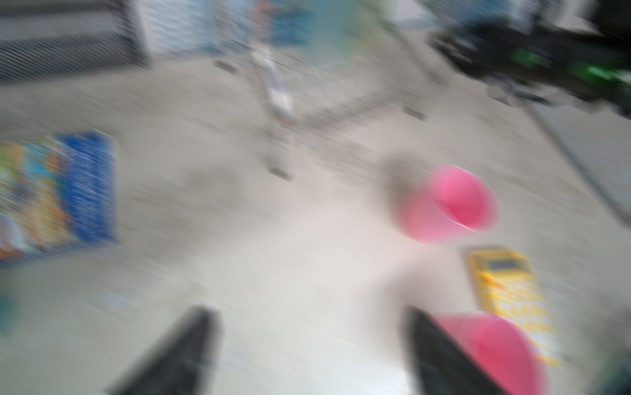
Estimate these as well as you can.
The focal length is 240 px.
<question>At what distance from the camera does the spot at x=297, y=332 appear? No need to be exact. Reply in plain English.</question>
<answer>The camera is 12 in from the spot at x=297, y=332.</answer>
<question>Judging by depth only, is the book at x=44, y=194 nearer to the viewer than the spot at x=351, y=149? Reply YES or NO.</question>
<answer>YES</answer>
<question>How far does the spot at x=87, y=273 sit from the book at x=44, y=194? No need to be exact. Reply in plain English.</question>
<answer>Best guess: 4 in.</answer>
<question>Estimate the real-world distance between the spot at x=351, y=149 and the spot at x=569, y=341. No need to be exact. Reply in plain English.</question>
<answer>Roughly 17 in.</answer>
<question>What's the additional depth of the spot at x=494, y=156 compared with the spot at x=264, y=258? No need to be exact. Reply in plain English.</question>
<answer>7 in more distance.</answer>
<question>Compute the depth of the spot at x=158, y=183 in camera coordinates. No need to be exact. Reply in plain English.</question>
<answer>Close to 13 in.</answer>
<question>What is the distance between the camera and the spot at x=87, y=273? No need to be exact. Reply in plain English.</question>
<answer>I'd say 11 in.</answer>
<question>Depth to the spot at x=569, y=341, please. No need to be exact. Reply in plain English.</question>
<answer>It's 15 in away.</answer>
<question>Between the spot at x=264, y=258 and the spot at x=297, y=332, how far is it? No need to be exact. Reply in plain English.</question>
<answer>I'd say 4 in.</answer>
